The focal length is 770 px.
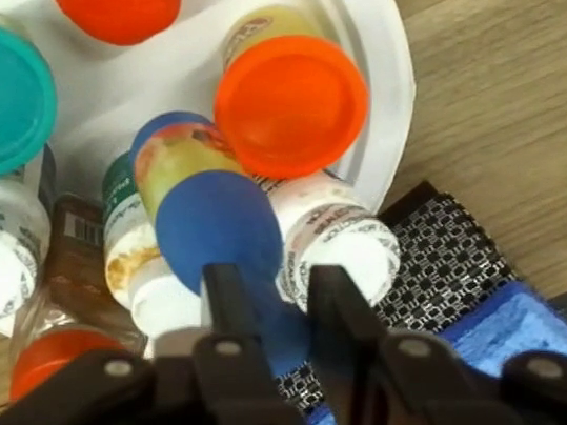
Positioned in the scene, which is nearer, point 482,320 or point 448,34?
point 482,320

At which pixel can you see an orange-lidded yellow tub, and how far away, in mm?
[290,105], 267 mm

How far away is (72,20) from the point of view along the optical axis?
25.7cm

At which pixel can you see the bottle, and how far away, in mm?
[213, 218], 193 mm

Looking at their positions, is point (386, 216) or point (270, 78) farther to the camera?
point (386, 216)

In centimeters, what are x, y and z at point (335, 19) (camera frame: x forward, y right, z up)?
(29.8, 1.8, 7.2)

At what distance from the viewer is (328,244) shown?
0.263 meters

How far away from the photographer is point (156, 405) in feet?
0.387

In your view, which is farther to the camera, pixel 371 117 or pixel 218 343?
pixel 371 117

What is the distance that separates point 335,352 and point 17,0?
195 millimetres

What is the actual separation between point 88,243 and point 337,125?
0.339 ft

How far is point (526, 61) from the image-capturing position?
34.1cm

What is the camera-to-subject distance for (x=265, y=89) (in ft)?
0.861

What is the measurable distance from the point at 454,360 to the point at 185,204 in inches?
3.47

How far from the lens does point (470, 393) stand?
12.0 cm

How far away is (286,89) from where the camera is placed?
0.865 ft

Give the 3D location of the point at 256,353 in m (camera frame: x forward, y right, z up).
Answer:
(0.127, -0.005, -0.023)

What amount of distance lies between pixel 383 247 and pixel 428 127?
0.100 meters

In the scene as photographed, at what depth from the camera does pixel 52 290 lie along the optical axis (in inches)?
10.23
